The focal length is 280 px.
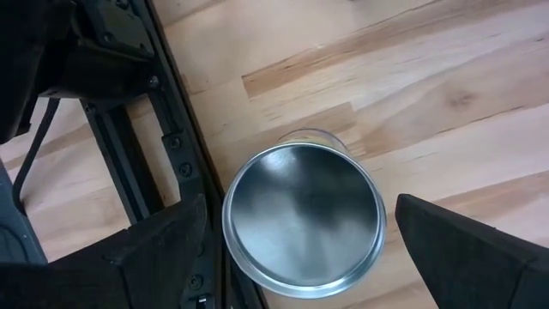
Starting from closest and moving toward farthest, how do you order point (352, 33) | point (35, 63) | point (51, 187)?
point (35, 63), point (352, 33), point (51, 187)

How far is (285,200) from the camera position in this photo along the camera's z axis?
0.414 ft

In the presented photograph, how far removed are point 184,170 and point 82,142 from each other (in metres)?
0.112

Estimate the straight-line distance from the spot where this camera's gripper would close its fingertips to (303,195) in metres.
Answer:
0.015

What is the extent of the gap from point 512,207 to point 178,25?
0.287 m

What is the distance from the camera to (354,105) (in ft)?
0.679

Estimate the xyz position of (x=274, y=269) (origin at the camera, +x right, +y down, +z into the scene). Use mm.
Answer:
(-1, 53, 131)

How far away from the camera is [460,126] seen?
0.200 metres

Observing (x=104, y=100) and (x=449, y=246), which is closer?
(x=449, y=246)

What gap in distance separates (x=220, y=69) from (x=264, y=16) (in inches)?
2.00

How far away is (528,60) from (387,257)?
0.173m

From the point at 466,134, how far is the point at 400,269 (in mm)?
117

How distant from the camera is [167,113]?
205 millimetres

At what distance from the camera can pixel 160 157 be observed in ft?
0.763

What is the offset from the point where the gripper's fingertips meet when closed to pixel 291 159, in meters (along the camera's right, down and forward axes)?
(-0.004, -0.018, 0.014)

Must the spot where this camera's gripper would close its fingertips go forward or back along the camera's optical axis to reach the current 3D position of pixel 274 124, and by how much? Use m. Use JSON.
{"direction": "forward", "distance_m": 0.108}

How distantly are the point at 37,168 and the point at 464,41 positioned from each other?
368mm

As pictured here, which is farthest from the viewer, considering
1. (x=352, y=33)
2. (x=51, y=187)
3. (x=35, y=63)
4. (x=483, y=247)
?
(x=51, y=187)

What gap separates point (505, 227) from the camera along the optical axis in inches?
8.24

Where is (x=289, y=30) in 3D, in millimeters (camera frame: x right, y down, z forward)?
(9, -93, 203)

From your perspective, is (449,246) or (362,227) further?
(362,227)

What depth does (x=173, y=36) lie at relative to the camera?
0.701 ft

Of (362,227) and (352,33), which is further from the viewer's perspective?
(352,33)

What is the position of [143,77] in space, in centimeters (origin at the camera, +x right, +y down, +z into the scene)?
(-9.2, -5.5, 19.0)

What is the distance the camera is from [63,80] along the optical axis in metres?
0.143

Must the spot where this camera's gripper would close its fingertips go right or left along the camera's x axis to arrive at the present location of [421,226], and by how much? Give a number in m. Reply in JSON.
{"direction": "right", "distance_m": 0.037}

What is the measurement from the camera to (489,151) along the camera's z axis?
20.1 centimetres
